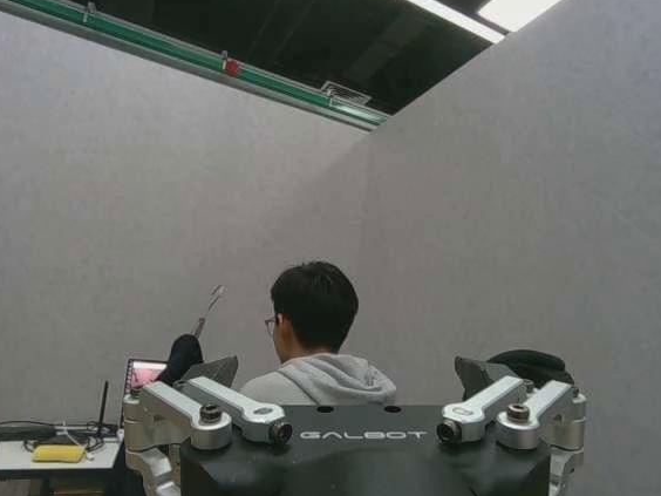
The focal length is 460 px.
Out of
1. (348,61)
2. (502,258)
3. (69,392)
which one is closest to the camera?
(502,258)

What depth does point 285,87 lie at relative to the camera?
3.953 m

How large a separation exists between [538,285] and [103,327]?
4.887 feet

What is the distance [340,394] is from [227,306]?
1.148 m

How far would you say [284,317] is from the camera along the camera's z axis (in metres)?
1.003

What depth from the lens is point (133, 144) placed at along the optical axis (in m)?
1.828

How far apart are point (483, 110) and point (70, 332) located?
1662 millimetres

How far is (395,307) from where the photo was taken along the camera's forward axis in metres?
1.864

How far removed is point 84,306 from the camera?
1671 mm

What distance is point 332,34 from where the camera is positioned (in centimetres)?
454.7

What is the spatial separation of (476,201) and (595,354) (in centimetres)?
63.9

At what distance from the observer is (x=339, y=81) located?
4.641 metres

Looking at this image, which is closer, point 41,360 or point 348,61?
point 41,360

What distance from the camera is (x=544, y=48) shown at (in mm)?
1406

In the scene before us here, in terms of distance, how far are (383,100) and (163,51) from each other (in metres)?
2.591

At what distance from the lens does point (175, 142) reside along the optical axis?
1.905m

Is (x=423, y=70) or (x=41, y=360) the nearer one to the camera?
(x=41, y=360)

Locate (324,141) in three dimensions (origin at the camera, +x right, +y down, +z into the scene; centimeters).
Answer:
(-3.1, -51.1, 221.7)

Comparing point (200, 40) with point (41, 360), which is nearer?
point (41, 360)

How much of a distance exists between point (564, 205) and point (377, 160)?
108.7 cm

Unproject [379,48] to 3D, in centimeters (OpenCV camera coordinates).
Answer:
(42.8, -175.5, 408.6)

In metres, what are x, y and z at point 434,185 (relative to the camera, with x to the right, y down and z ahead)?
(0.397, -0.238, 1.775)

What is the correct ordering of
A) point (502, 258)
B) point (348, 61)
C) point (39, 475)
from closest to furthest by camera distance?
point (39, 475) < point (502, 258) < point (348, 61)
